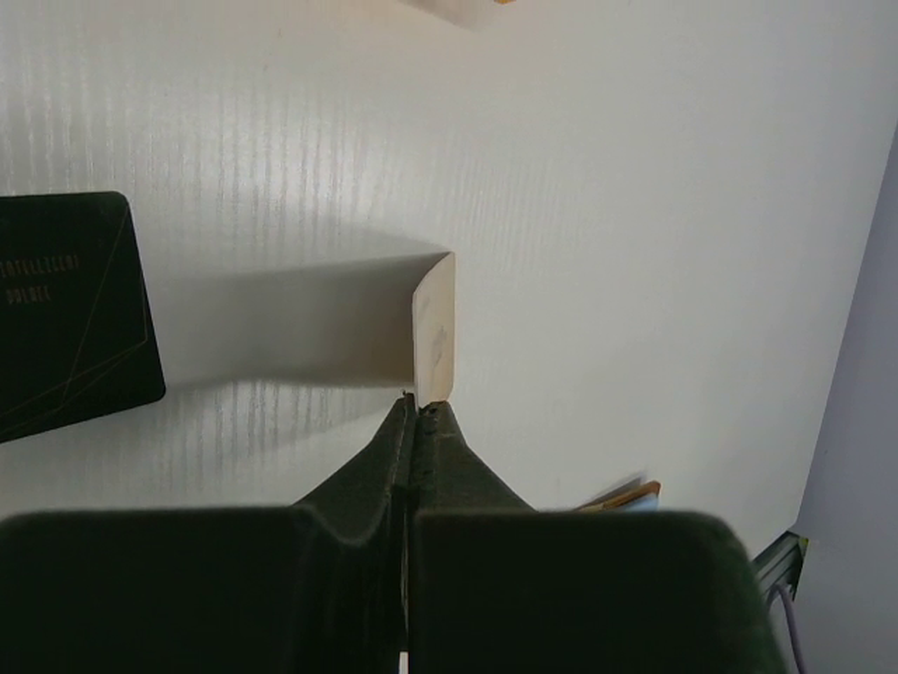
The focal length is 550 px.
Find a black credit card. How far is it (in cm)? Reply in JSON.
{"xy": [79, 351], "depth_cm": 12.9}
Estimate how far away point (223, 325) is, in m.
0.152
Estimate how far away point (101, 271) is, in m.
0.129
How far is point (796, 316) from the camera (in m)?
0.501
